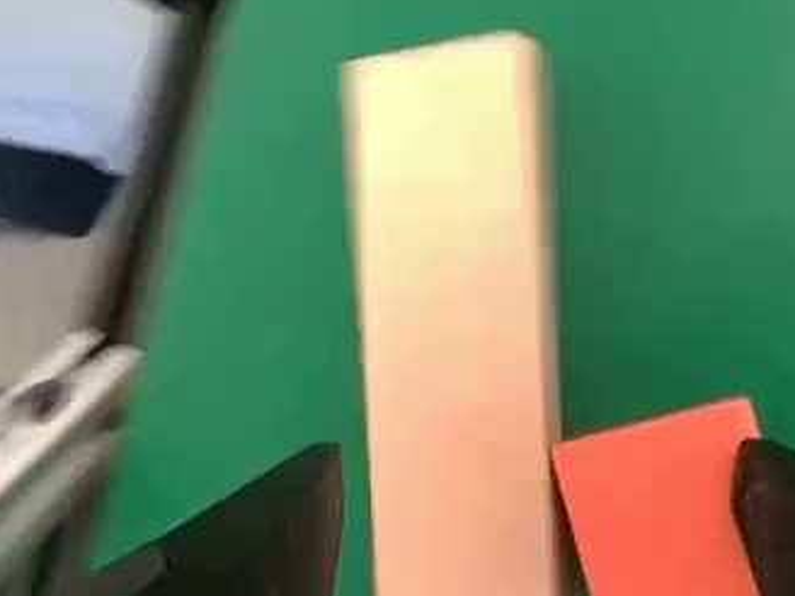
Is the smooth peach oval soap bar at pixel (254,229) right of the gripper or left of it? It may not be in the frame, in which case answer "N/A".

N/A

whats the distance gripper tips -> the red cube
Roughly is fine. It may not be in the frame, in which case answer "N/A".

2 centimeters from the fingertips.

